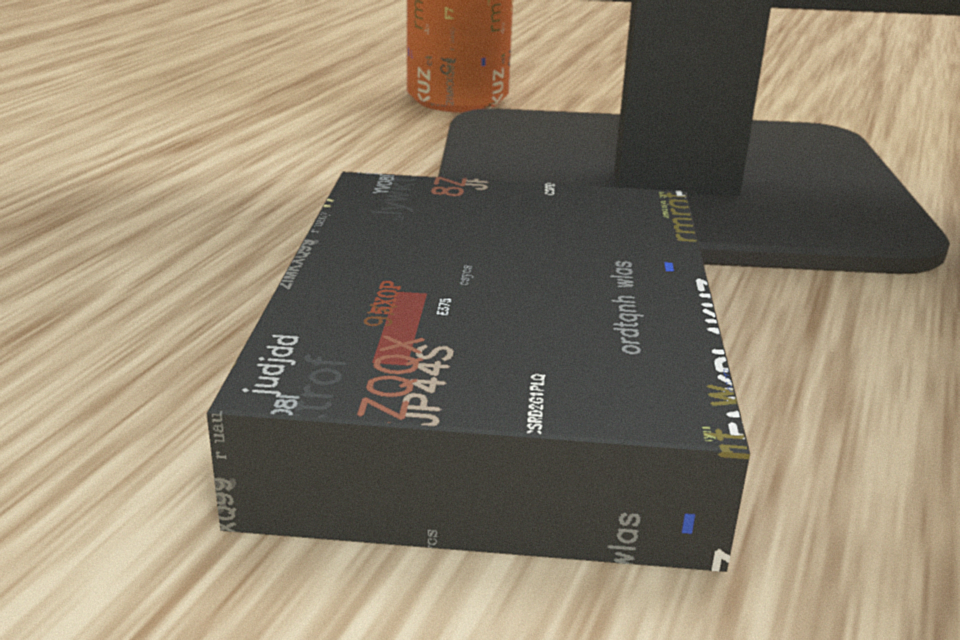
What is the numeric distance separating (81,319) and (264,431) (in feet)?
0.482

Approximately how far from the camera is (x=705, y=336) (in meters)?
0.290

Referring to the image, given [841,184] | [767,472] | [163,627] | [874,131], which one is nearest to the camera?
[163,627]

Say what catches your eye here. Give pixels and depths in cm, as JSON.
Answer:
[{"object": "box", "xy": [489, 379], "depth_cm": 26.7}]

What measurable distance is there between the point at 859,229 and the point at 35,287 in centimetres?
33.2

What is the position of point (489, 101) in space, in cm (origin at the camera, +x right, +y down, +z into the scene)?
(0.5, -12.4, 58.3)

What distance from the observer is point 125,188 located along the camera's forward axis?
1.550 ft

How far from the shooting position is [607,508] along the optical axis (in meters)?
0.255

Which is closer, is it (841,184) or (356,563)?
(356,563)

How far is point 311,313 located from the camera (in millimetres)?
295

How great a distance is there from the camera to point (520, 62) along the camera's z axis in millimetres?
684

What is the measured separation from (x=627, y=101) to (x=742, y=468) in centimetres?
23.6

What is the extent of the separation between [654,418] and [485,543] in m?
0.054

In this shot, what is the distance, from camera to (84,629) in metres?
0.239

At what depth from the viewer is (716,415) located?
256 mm

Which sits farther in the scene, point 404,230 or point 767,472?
point 404,230

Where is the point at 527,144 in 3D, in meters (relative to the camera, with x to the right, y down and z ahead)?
(0.024, -0.088, 0.513)

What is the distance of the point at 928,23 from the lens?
0.826m
